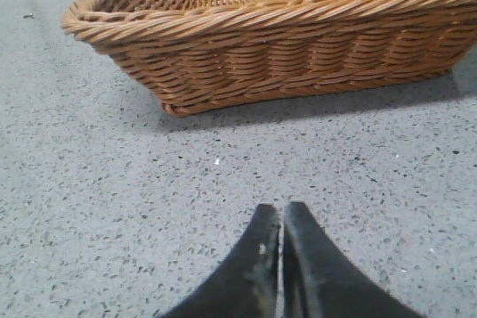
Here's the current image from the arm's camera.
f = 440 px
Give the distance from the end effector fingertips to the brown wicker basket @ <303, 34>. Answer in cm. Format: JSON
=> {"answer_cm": 12.1}
